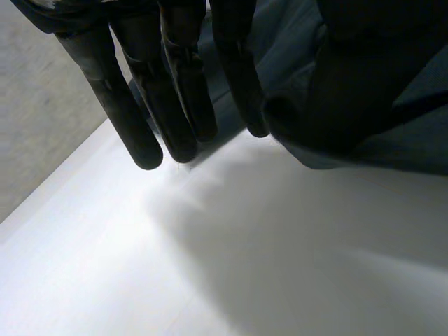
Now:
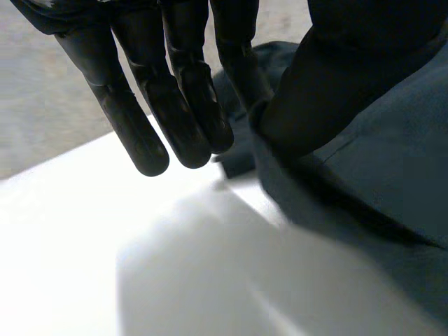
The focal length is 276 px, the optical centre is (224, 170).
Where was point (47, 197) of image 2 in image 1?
[25, 242]
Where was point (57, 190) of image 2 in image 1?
[32, 232]
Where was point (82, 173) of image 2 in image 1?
[50, 207]
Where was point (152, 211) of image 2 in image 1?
[114, 218]
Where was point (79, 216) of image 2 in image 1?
[56, 247]
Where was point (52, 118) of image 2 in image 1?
[2, 167]
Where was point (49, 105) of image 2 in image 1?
out of view
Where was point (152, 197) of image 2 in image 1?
[112, 206]
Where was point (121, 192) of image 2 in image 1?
[86, 211]
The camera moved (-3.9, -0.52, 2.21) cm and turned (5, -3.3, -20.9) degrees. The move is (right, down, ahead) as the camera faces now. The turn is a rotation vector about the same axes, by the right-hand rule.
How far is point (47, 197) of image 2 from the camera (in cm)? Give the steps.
In image 1: (25, 242)
Lens distortion: small
Corrected for the turn = (25, 242) rotated by (-5, 3.3, 20.9) degrees = (29, 192)
Parallax in x = 29 - 47 = -18 px
Pixels from centre = 29 - 224 = -195 px
Depth = (focal length * move right - pixels from centre * move ahead) / parallax = (276 * (-3.9) - (-195) * 2.21) / (-18) = (-1076.4 - (-430.95)) / (-18) = -645.45 / (-18) = 35.9 cm
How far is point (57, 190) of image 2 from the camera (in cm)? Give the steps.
In image 1: (32, 232)
Lens distortion: small
Corrected for the turn = (32, 232) rotated by (-5, 3.3, 20.9) degrees = (39, 186)
Parallax in x = 39 - 57 = -18 px
Pixels from centre = 39 - 224 = -185 px
Depth = (focal length * move right - pixels from centre * move ahead) / parallax = (276 * (-3.9) - (-185) * 2.21) / (-18) = (-1076.4 - (-408.85)) / (-18) = -667.55 / (-18) = 37.1 cm
